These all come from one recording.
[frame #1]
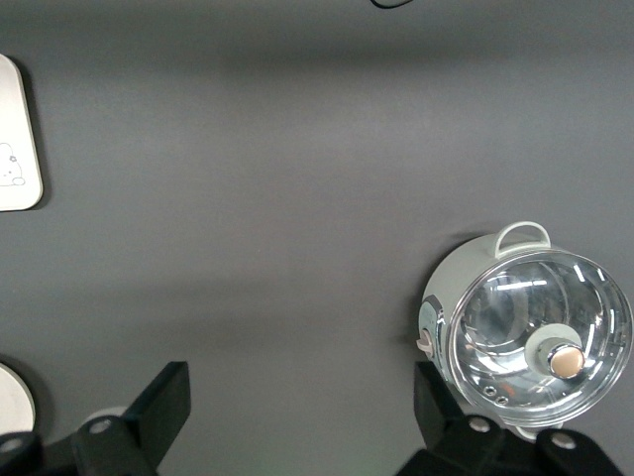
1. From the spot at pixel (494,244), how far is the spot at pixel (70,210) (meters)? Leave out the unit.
0.619
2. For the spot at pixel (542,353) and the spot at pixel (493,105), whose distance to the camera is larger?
spot at pixel (493,105)
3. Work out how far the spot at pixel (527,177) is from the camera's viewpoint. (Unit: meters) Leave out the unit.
0.594
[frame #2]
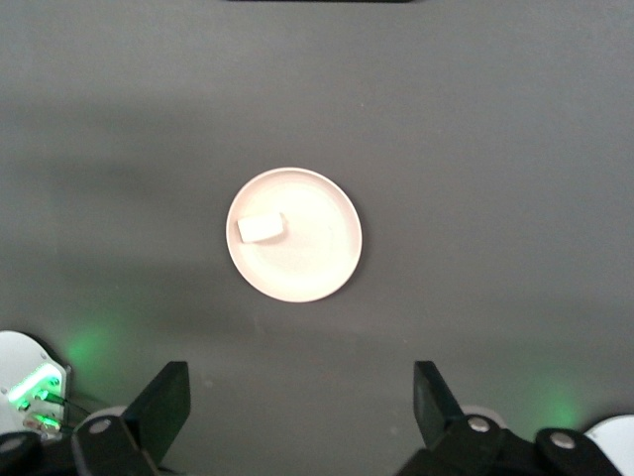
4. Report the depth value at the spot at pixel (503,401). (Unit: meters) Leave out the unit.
0.608
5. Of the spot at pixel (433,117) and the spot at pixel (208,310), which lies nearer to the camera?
spot at pixel (433,117)
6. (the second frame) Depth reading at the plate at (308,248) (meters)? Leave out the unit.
0.564
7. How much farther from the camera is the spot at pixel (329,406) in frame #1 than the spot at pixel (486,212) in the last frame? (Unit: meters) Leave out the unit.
0.121
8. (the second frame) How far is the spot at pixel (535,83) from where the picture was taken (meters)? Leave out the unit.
0.485
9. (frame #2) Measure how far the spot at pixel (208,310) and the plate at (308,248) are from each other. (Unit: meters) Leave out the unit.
0.204
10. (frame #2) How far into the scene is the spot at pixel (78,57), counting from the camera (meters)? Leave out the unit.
0.542
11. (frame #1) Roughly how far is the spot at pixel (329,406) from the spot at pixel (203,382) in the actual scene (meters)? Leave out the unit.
0.217
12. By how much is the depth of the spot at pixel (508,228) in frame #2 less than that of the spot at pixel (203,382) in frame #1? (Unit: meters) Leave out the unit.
0.104
